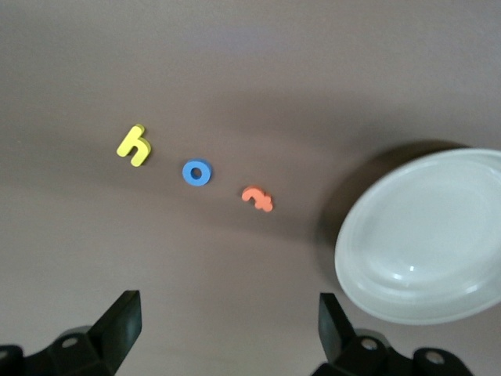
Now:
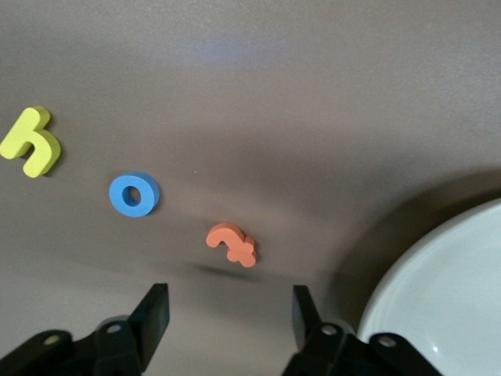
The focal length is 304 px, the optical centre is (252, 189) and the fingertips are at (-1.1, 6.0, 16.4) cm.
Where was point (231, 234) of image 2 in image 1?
[256, 192]
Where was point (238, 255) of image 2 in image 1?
[261, 205]
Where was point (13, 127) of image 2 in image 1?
[125, 138]
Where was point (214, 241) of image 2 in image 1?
[246, 197]
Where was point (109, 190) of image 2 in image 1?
[182, 171]
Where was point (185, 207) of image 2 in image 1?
[228, 178]
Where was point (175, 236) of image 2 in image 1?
[223, 196]
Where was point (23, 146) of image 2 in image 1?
[131, 148]
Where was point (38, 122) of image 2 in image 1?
[139, 134]
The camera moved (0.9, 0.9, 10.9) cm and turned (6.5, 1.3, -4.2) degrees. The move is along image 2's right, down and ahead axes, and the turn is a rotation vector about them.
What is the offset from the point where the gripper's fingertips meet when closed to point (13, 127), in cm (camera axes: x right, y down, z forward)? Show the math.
Same point in image 1: (125, 138)
Lens distortion: small
Without the rotation = (125, 138) rotated by (-6.5, -1.3, 4.2) degrees = (122, 163)
Shift in x = 122 - 13 = 109 px
Pixels from centre = 122 - 252 = -130 px
Depth = (focal length × move right - pixels from centre × move ahead) / shift = (304 × 0.9 - (-130) × 10.9) / 109 = (273.6 - (-1417)) / 109 = 1690.6 / 109 = 15.5 cm
Right of the camera = (x - centre x) × depth / focal length = (13 - 252) × 15.5 / 304 = -12.2 cm
Down from the camera = (y - centre y) × depth / focal length = (127 - 189) × 15.5 / 304 = -3.2 cm
Offset = (right, down, depth) - fingertips = (-12.2, -3.2, 15.5) - (-1.1, 6.0, 16.4) = (-11.1, -9.2, -0.9) cm
Would the fingertips close on that exact spot? no
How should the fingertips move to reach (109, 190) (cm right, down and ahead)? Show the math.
Same point in image 1: (182, 171)
Lens distortion: small
Without the rotation = (182, 171) rotated by (-6.5, -1.3, 4.2) degrees = (175, 200)
Shift in x = 175 - 109 = 66 px
Pixels from centre = 175 - 252 = -77 px
Depth = (focal length × move right - pixels from centre × move ahead) / shift = (304 × 0.9 - (-77) × 10.9) / 66 = (273.6 - (-839.3)) / 66 = 1112.9 / 66 = 16.9 cm
Right of the camera = (x - centre x) × depth / focal length = (109 - 252) × 16.9 / 304 = -7.9 cm
Down from the camera = (y - centre y) × depth / focal length = (190 - 189) × 16.9 / 304 = 0.1 cm
Offset = (right, down, depth) - fingertips = (-7.9, 0.1, 16.9) - (-1.1, 6.0, 16.4) = (-6.8, -5.9, 0.5) cm
Would the fingertips close on that exact spot? no
